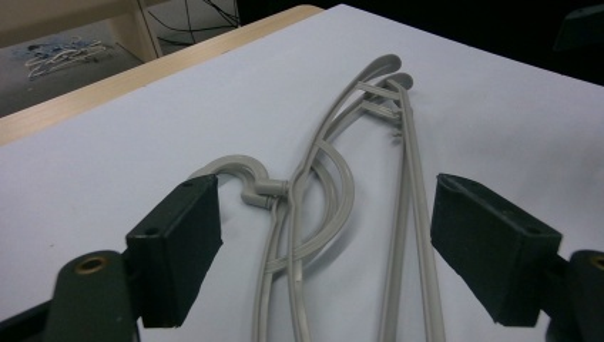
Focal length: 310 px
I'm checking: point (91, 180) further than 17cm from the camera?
Yep.
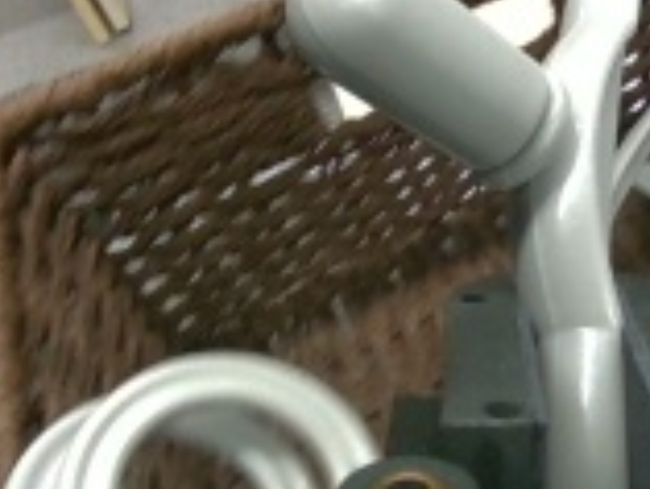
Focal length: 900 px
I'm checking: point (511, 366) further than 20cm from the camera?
Nope.
